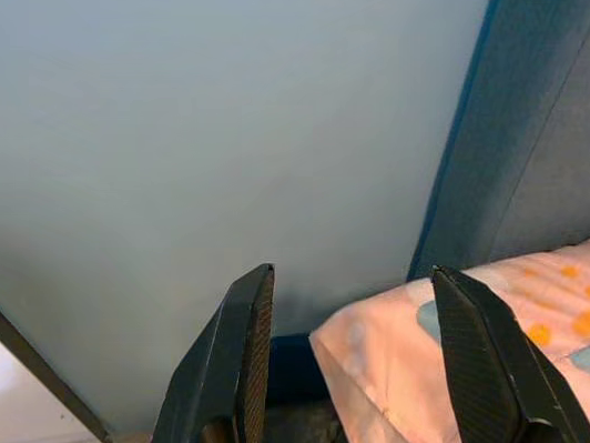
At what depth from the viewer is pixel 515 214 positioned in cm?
33.3

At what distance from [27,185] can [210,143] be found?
0.477ft

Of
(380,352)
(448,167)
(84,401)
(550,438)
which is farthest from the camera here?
(84,401)

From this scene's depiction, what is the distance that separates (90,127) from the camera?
0.33 metres

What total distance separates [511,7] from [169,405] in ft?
1.02

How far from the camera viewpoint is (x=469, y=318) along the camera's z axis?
0.285 feet

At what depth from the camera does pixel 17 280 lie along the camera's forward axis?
1.431ft

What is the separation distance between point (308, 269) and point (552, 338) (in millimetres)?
280

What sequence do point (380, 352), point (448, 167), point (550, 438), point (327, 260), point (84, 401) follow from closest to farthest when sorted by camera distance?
1. point (550, 438)
2. point (380, 352)
3. point (448, 167)
4. point (327, 260)
5. point (84, 401)

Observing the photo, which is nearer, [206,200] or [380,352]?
[380,352]

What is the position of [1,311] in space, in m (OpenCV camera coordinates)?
(-0.295, 0.091, 0.465)

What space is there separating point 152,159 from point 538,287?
29.6 centimetres

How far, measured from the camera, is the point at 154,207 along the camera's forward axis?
397mm

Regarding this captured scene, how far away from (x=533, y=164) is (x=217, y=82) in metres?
0.23

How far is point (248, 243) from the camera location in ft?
1.49

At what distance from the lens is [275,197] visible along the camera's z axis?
0.41m

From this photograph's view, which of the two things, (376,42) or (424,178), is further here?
(424,178)

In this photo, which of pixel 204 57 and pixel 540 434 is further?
pixel 204 57

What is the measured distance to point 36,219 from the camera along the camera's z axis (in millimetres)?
385

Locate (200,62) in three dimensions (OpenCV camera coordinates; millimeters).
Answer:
(-64, -107, 308)

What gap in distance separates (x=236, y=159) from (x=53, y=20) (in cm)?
15.4

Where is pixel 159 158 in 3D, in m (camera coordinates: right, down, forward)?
(-0.107, -0.050, 0.360)

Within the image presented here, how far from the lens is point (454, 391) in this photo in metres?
0.10
